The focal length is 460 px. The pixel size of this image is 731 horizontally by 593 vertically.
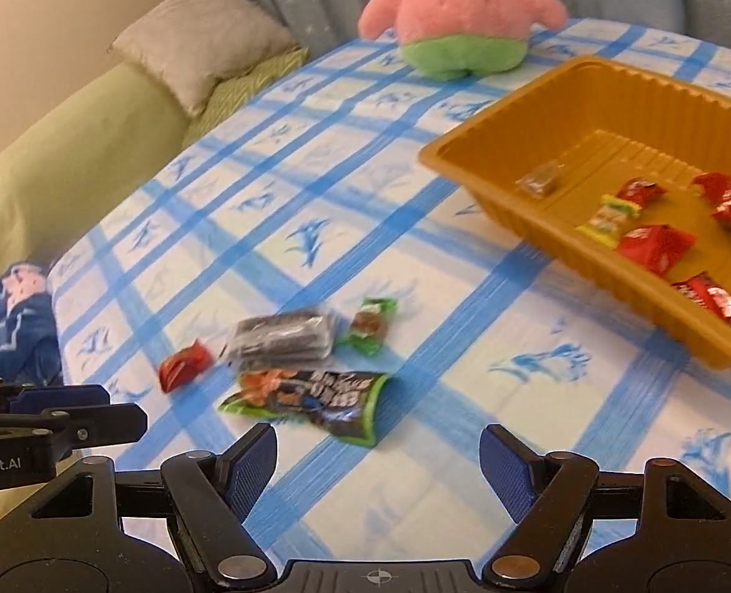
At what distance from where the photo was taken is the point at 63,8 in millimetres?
1152

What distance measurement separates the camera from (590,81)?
35.4 centimetres

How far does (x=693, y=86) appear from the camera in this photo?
0.275m

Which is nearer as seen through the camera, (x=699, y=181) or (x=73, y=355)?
(x=699, y=181)

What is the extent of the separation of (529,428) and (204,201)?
0.457 meters

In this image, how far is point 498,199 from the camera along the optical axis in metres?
0.266

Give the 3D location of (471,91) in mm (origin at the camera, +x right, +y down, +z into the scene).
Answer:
(123, -243, 504)

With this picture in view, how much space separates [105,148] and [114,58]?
1.309ft

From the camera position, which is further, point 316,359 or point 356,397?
point 316,359

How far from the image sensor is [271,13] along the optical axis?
1291 millimetres

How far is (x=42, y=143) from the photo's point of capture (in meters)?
1.118

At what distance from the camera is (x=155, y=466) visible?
29.6cm

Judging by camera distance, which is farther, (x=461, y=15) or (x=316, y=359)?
(x=461, y=15)

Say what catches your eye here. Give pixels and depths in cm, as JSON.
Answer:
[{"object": "matt woven checked cloth", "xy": [318, 189], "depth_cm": 46.3}, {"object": "fuzzy plush toy", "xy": [461, 15], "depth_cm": 44.6}]

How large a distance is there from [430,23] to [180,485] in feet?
1.751

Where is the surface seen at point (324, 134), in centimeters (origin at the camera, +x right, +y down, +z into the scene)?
(-5.1, -19.8, 55.0)

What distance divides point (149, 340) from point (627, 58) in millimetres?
644

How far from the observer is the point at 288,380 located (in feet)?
0.906
